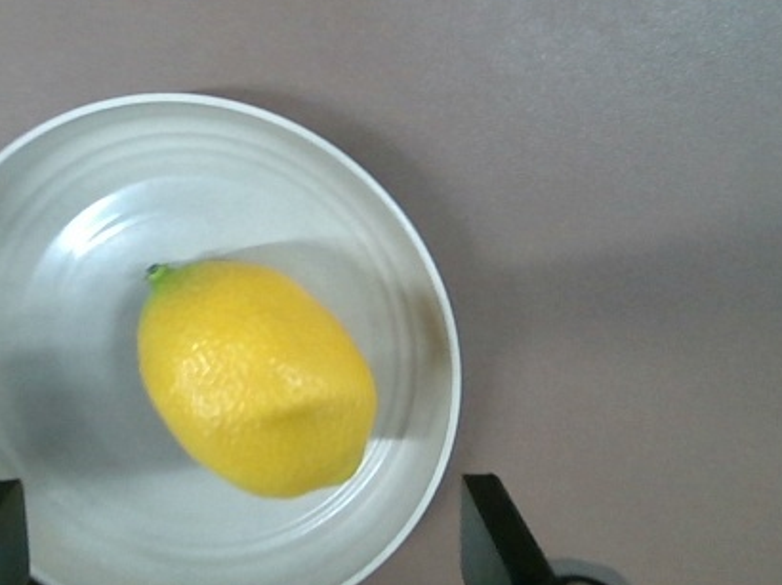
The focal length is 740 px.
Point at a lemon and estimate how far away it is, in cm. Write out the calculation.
Location: (258, 378)
Endpoints: (142, 378), (372, 378)
Apparent span = 372 - 142 = 230 px
True span ~ 7.1 cm
Depth = focal length * true span / apparent span = 740 * 7.1 / 230 = 22.8 cm
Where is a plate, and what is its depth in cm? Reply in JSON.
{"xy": [134, 181], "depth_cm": 26.7}
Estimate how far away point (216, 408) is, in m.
0.21
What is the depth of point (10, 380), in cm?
28.1
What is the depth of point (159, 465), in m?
0.28
